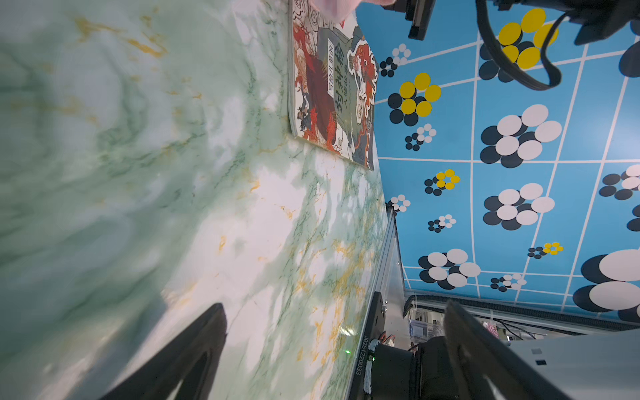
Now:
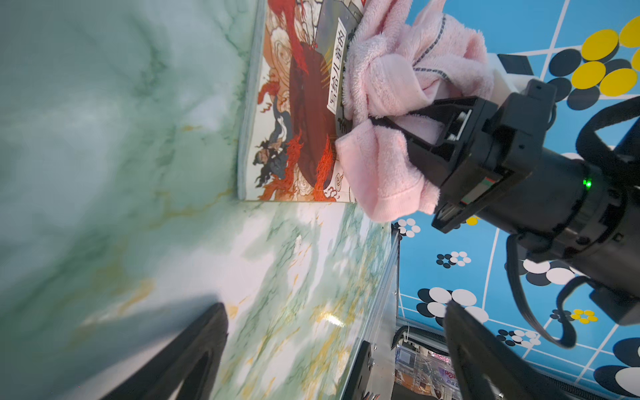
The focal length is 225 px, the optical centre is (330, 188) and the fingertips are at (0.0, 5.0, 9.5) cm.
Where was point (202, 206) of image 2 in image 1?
[273, 148]
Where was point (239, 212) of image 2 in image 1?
[287, 157]
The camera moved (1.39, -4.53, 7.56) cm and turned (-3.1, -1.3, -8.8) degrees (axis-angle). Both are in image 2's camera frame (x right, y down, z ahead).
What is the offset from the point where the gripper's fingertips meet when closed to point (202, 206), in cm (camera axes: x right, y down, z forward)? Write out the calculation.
Same point in image 1: (273, 148)
Lens distortion: small
Without the rotation = (273, 148) rotated by (3.1, 1.3, 8.8) degrees = (285, 128)
Shift in x = 285 − 202 = 83 px
Pixels from centre = 285 − 330 = -45 px
Depth = (focal length × move right − pixels from centre × move ahead) / shift = (225 × 1.39 − (-45) × 7.56) / 83 = (312.75 − (-340.2)) / 83 = 652.95 / 83 = 7.9 cm
Right of the camera = (x − centre x) × depth / focal length = (202 − 330) × 7.9 / 225 = -4.5 cm
Down from the camera = (y − centre y) × depth / focal length = (206 − 188) × 7.9 / 225 = 0.6 cm
Offset = (right, down, depth) − fingertips = (-4.5, 0.6, 7.9) − (0.0, 5.0, 9.5) = (-4.5, -4.4, -1.6) cm
Between the fingers? no
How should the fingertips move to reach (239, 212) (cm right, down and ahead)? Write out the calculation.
Same point in image 1: (287, 157)
Lens distortion: small
Without the rotation = (287, 157) rotated by (3.1, 1.3, 8.8) degrees = (298, 139)
Shift in y = 139 − 212 = -73 px
Pixels from centre = 139 − 188 = -49 px
Depth = (focal length × move down − pixels from centre × move ahead) / shift = (225 × (-4.53) − (-49) × 7.56) / (-73) = (-1019.25 − (-370.44)) / (-73) = -648.81 / (-73) = 8.9 cm
Right of the camera = (x − centre x) × depth / focal length = (239 − 330) × 8.9 / 225 = -3.6 cm
Down from the camera = (y − centre y) × depth / focal length = (212 − 188) × 8.9 / 225 = 0.9 cm
Offset = (right, down, depth) − fingertips = (-3.6, 0.9, 8.9) − (0.0, 5.0, 9.5) = (-3.6, -4.1, -0.6) cm
Between the fingers? no
